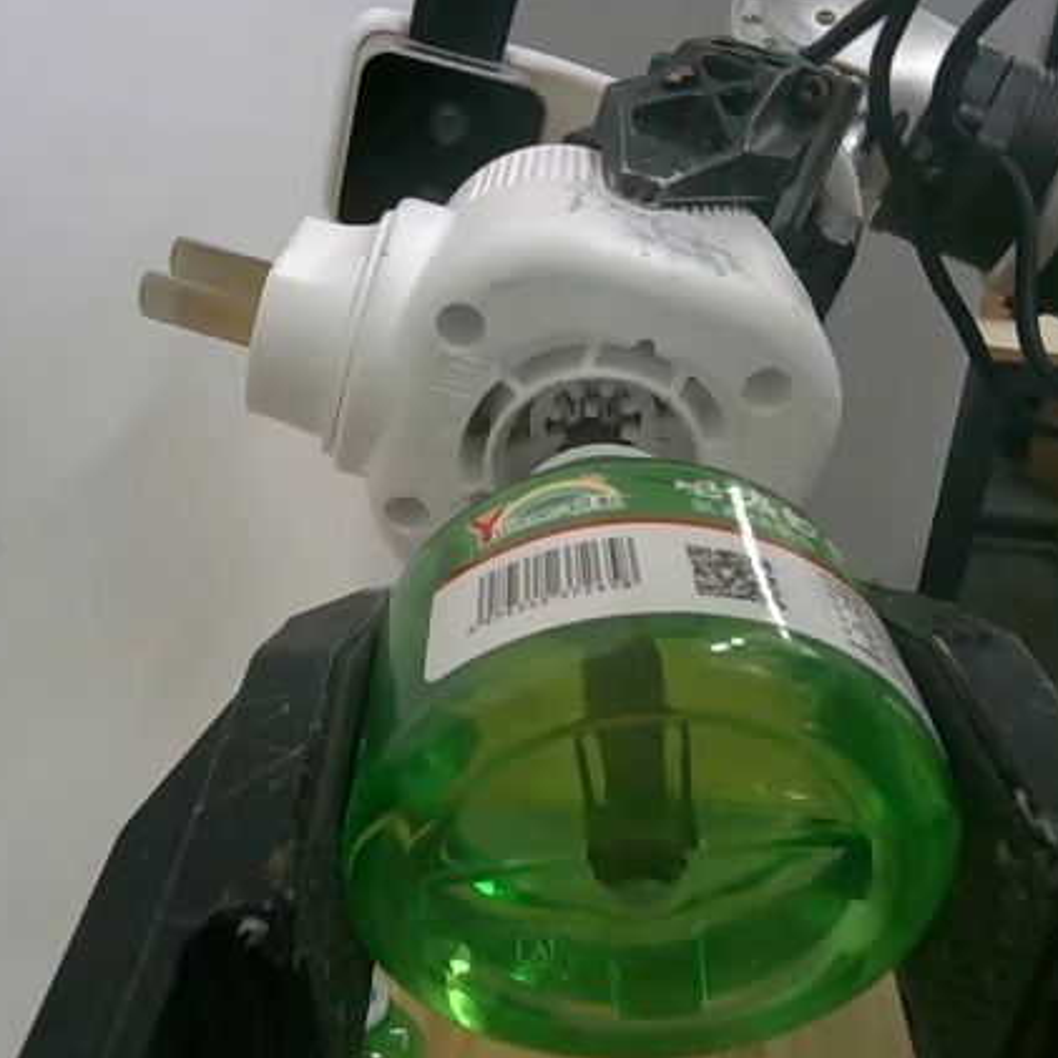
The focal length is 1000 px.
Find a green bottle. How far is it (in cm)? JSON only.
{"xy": [649, 820], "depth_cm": 6.8}
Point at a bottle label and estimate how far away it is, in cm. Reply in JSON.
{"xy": [589, 569], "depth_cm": 6.7}
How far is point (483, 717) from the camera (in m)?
0.064
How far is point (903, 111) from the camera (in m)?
0.254
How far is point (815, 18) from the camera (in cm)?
27.1
